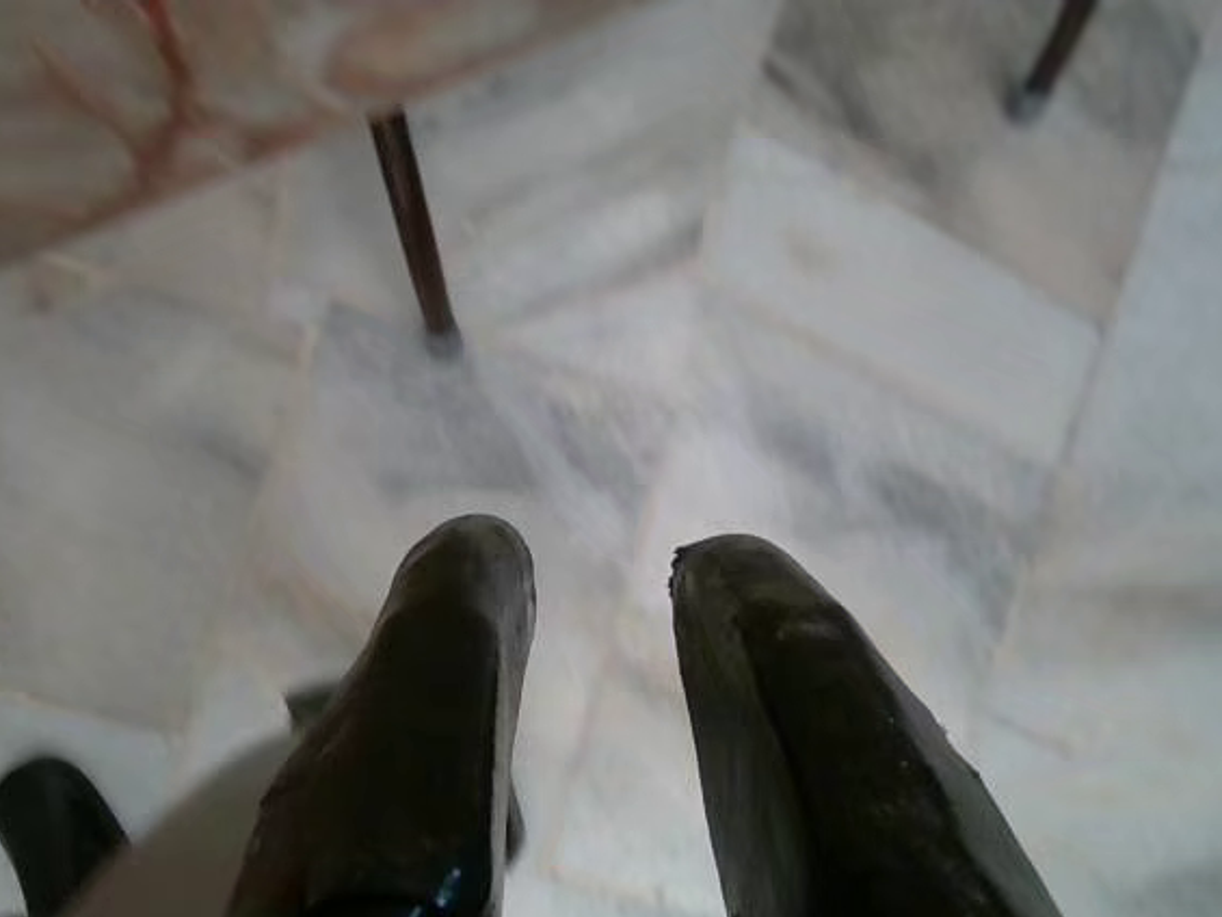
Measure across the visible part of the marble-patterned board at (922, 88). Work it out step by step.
Real size ≈ 30.6 cm
Edges: (775, 41), (1158, 165)
Size in the image = √((1158 − 775)² + (165 − 41)²) = 403 px
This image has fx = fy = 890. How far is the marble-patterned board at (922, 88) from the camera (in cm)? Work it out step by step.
Depth = focal length × real size / size in the image = 890 × 30.6 / 403 = 67.6 cm
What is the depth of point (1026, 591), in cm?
66.3
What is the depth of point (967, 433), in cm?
66.0
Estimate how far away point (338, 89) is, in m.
0.385
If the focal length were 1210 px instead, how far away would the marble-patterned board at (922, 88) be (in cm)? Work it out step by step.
Depth = focal length × real size / size in the image = 1210 × 30.6 / 403 = 91.9 cm
